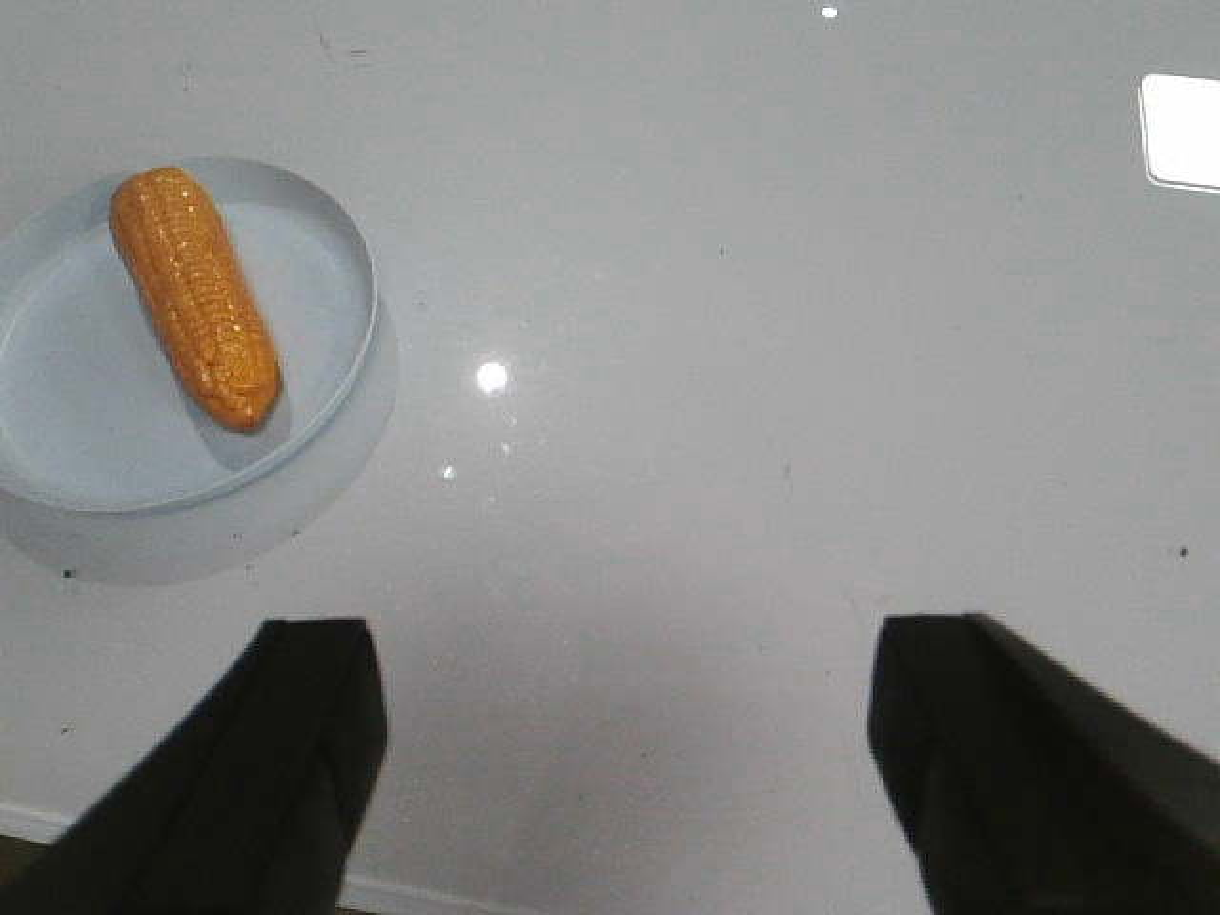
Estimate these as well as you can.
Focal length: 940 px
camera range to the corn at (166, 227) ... 0.399 m.
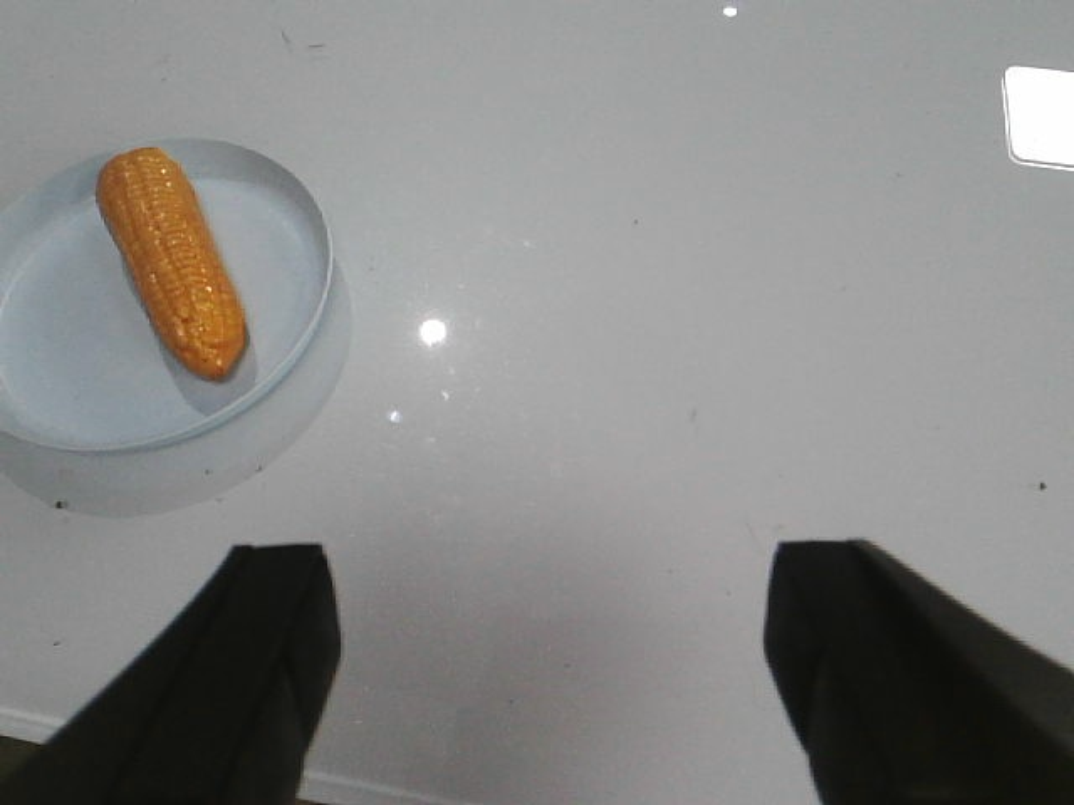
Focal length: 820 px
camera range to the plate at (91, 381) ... 0.400 m.
